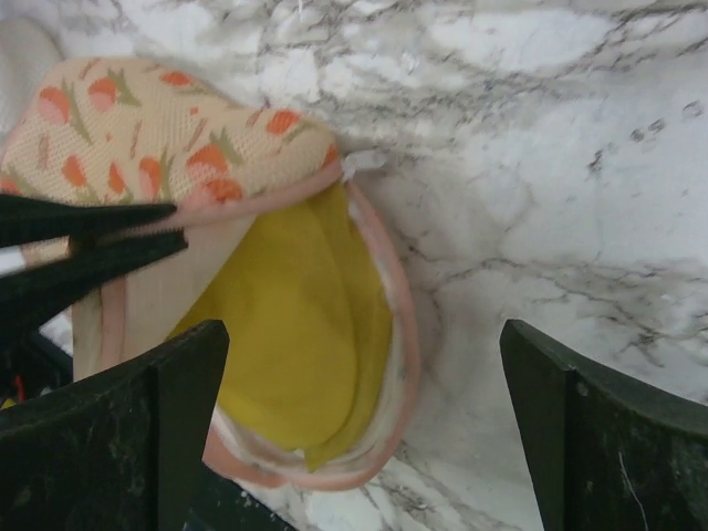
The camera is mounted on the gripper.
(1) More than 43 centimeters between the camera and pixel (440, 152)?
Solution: No.
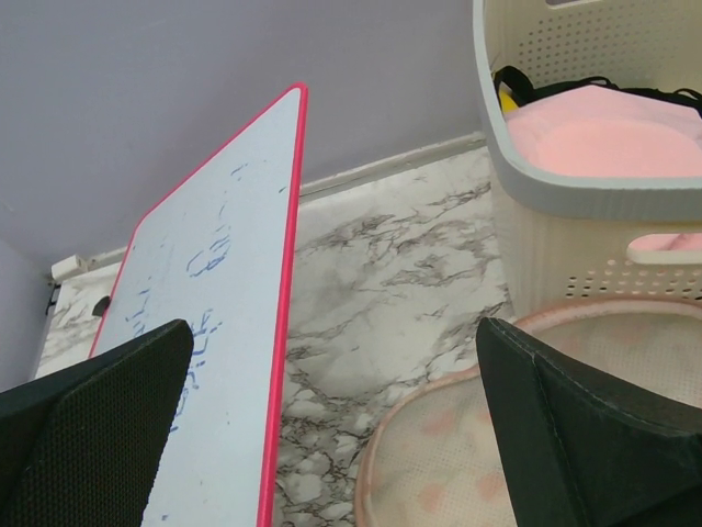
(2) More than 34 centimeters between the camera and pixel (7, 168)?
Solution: Yes.
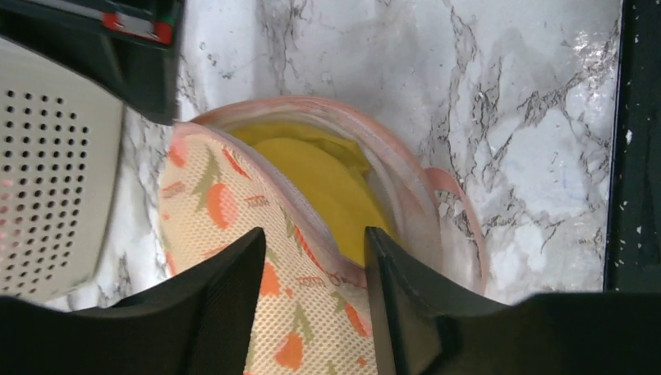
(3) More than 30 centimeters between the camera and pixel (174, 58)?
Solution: No.
